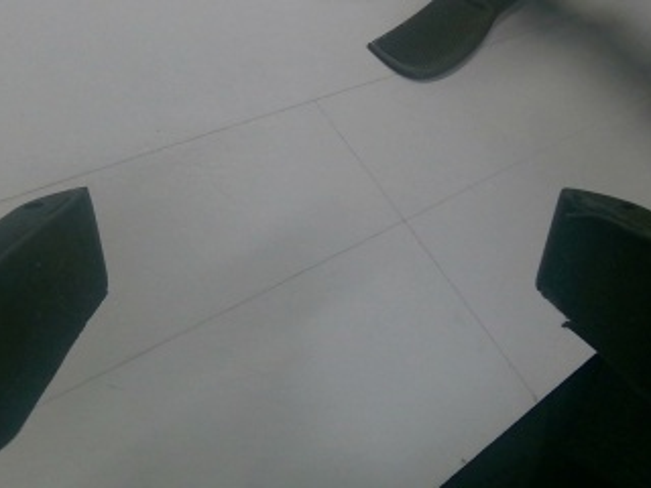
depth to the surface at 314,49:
28.9 cm
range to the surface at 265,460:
17.1 cm
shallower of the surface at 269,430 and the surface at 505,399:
the surface at 269,430
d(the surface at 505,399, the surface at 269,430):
11.2 cm
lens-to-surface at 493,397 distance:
21.0 cm
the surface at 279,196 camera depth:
23.0 cm
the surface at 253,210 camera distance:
22.1 cm
